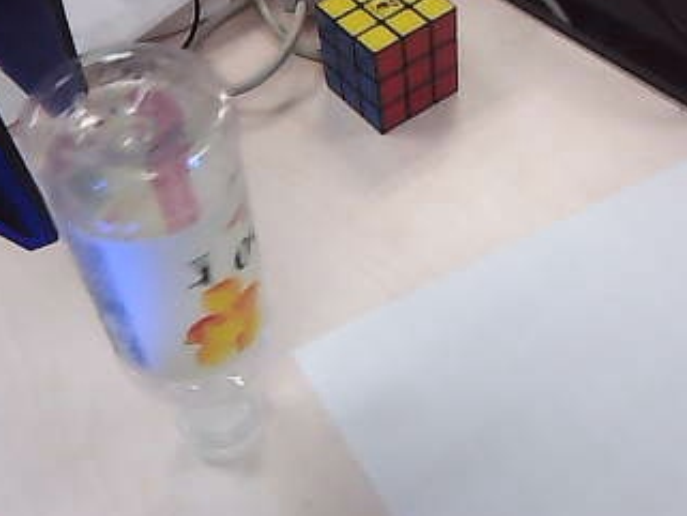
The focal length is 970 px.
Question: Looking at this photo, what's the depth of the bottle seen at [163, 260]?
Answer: It's roughly 31.6 centimeters from the lens.

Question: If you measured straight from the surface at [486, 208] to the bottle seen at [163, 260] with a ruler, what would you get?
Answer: ~25.6 centimeters

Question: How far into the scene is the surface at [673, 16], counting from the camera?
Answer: 60.2 centimeters or so.

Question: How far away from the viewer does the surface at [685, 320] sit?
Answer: Maybe 47.2 centimeters.

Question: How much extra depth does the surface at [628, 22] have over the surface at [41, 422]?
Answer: Roughly 12.4 centimeters farther from the camera.

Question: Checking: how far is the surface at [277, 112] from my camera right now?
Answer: 59.9 centimeters.

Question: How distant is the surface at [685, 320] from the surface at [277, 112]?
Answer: About 26.9 centimeters, straight-line.

